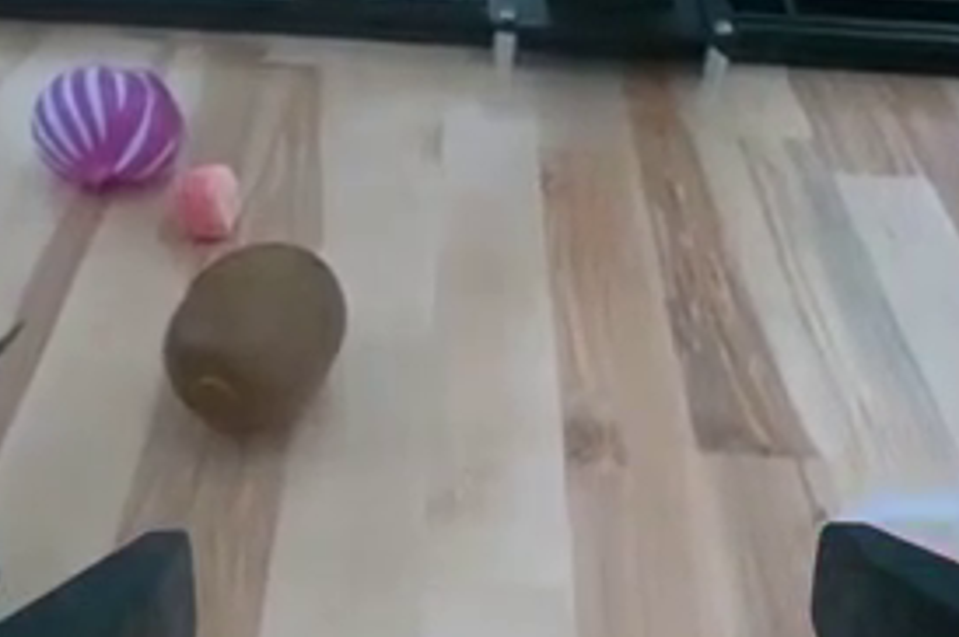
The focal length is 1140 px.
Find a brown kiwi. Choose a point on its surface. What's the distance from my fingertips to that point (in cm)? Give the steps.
Where the fingertips would meet: at (511, 569), depth ≈ 10.9 cm
Brown kiwi: at (260, 320), depth ≈ 34.5 cm
Ahead = object depth - fingertip depth = 34.5 - 10.9 = 23.6 cm
Right of the fingertips ≈ -5.3 cm
Down from the fingertips ≈ -3.5 cm
Distance = √(ahead² + right² + down²) = √(23.6² + (-5.3)² + (-3.5)²) = 24.4 cm
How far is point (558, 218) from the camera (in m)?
0.470
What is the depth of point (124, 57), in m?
0.562
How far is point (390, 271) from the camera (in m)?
0.437
